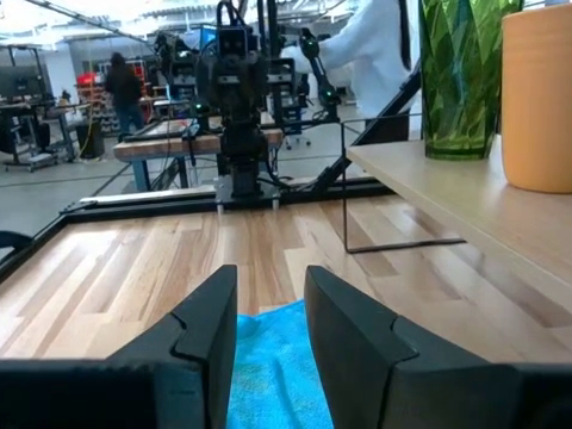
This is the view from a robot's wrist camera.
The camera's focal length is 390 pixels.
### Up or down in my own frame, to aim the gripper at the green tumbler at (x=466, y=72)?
up

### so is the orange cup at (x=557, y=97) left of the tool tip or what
nope

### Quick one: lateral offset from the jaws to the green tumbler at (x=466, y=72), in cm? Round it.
20 cm to the right

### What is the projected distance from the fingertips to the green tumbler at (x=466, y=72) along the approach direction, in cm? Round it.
29 cm

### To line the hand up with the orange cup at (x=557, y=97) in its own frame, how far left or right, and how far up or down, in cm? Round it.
20 cm to the right and 4 cm up

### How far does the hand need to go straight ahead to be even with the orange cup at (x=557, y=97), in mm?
167 mm

